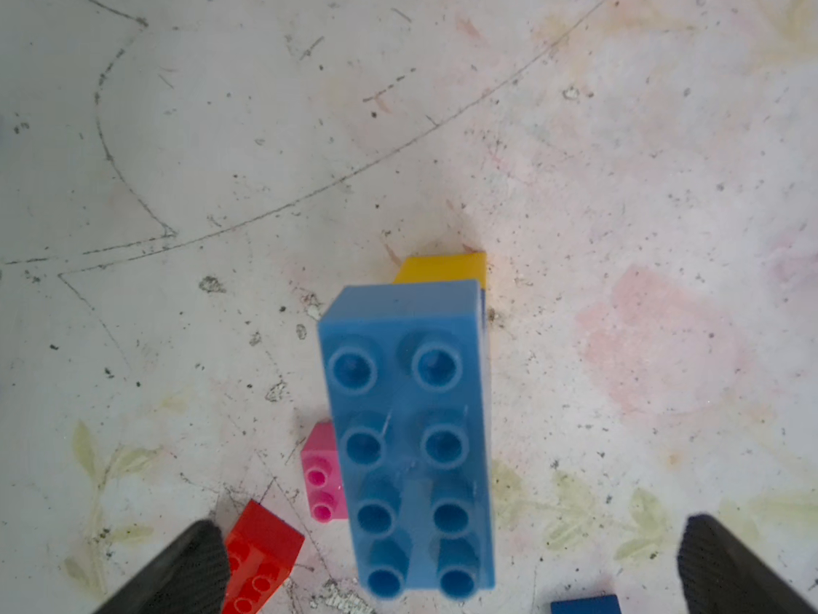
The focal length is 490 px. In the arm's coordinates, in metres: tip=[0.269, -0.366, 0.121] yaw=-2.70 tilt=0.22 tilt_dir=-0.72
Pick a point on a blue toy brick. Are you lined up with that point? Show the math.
Blue toy brick: at (407, 435)
Where the gripper would land: (455, 526)
Offset right in the picture ≈ -0.009 m
Offset up in the picture ≈ 0.018 m
Picture right, in the arm's axes = (cos(yaw), sin(yaw)) = (cos(-2.70), sin(-2.70)) = (-0.904, -0.427)
Picture up, in the arm's axes = (-sin(yaw), cos(yaw)) = (0.427, -0.904)
Move = offset right × picture right + offset up × picture up = -0.009 × (-0.904, -0.427) + 0.018 × (0.427, -0.904) = (0.016, -0.012) m
New position = tip + move = (0.269, -0.366) + (0.016, -0.012) = (0.285, -0.378) m
Length of the move = √(0.016² + (-0.012)²) = 0.02000 m
Lined up (within 0.02 m)? 0.02000 ≥ 0.02, so no
